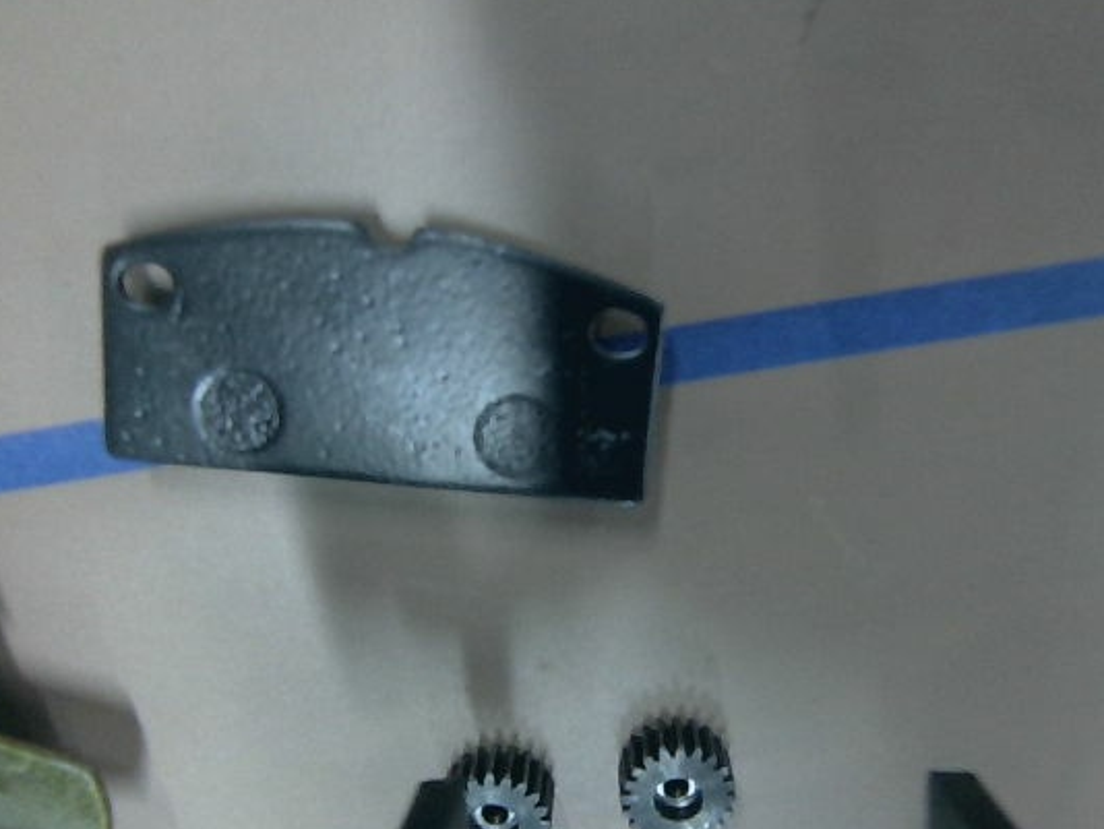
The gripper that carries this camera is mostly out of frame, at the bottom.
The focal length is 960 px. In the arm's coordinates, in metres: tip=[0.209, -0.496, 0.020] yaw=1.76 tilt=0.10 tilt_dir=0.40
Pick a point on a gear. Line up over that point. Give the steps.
Gear: at (677, 772)
Where the gripper would land: (682, 746)
Gap right in the image ≈ -0.001 m
Gap up in the image ≈ -0.006 m
Image right, in the arm's axes = (cos(yaw), sin(yaw)) = (cos(1.76), sin(1.76)) = (-0.188, 0.982)
Image up, in the arm's axes = (-sin(yaw), cos(yaw)) = (-0.982, -0.188)
Move = gap right * image right + gap up * image up = -0.001 * (-0.188, 0.982) + (-0.006) * (-0.982, -0.188) = (0.006, 0.000) m
Target = tip + move = (0.209, -0.496) + (0.006, 0.000) = (0.215, -0.496) m
Length of the move = sqrt(0.006^2 + 0.000^2) = 0.006 m
Already lined up (within 0.02 m)? 0.006 < 0.02, so yes
